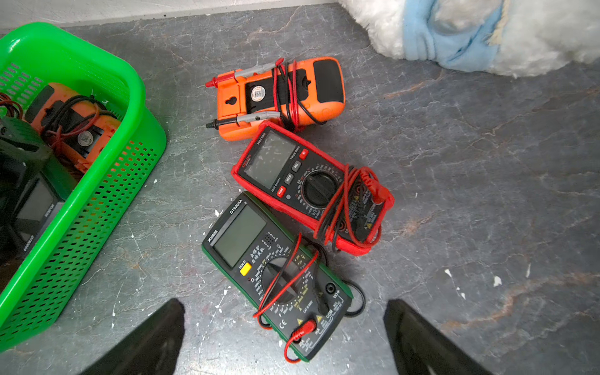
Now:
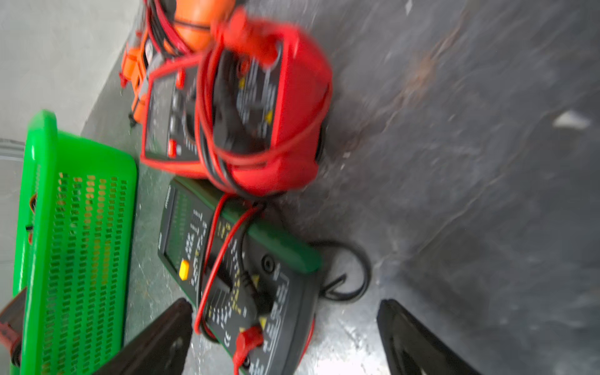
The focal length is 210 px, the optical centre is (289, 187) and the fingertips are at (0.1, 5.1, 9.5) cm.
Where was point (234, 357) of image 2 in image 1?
[292, 335]
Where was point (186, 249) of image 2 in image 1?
[252, 255]
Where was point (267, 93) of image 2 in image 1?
[371, 214]
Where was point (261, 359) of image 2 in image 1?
[311, 338]
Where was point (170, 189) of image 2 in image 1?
[240, 201]
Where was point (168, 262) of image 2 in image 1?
[218, 255]
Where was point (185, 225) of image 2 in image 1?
[253, 237]
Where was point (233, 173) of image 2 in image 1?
[338, 240]
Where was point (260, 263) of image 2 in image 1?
[324, 286]
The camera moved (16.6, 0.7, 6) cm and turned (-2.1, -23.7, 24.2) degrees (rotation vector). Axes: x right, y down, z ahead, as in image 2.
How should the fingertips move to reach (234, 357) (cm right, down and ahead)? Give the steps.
Same point in image 1: (292, 335)
Lens distortion: small
Corrected for the turn = (292, 335) rotated by (2.1, 23.7, -24.2) degrees = (452, 311)
Disparity in x = 452 - 234 = 218 px
Pixels from centre = 452 - 289 = 163 px
Depth = (focal length * move right - pixels from centre * move ahead) / disparity = (210 * 16.6 - 163 * 6) / 218 = (3486 - 978) / 218 = 2508 / 218 = 11.5 cm
Right of the camera ~ -3.0 cm
Down from the camera ~ 8.7 cm
From the fingertips = (right, down, depth) - fingertips = (-3.0, 8.7, 11.5) - (0.1, 5.1, 9.5) = (-3.1, 3.6, 2.0) cm
Would the fingertips close on that exact spot? no
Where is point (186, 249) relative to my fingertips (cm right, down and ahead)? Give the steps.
Same point in image 1: (252, 255)
Lens distortion: small
Corrected for the turn = (252, 255) rotated by (2.1, 23.7, -24.2) degrees = (369, 240)
Disparity in x = 369 - 186 = 183 px
Pixels from centre = 369 - 289 = 80 px
Depth = (focal length * move right - pixels from centre * move ahead) / disparity = (210 * 16.6 - 80 * 6) / 183 = (3486 - 480) / 183 = 3006 / 183 = 16.4 cm
Right of the camera ~ -8.0 cm
Down from the camera ~ 4.5 cm
From the fingertips = (right, down, depth) - fingertips = (-8.0, 4.5, 16.4) - (0.1, 5.1, 9.5) = (-8.1, -0.6, 6.9) cm
Would the fingertips close on that exact spot? no
